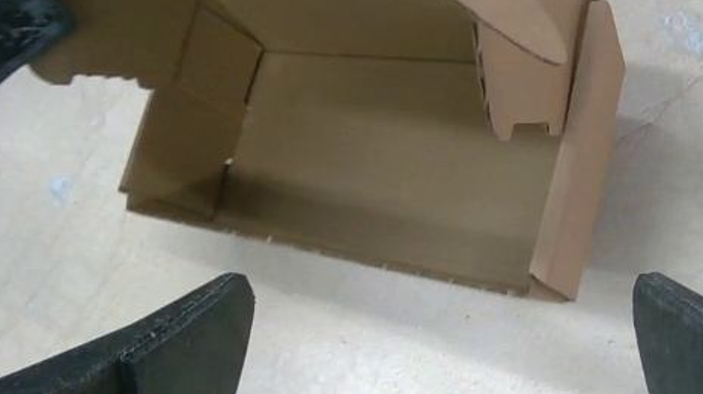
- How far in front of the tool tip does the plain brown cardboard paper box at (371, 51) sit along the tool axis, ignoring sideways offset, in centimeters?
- Approx. 15.4 cm.
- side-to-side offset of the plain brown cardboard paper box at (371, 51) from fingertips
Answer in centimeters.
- Roughly 3.2 cm left for the plain brown cardboard paper box at (371, 51).
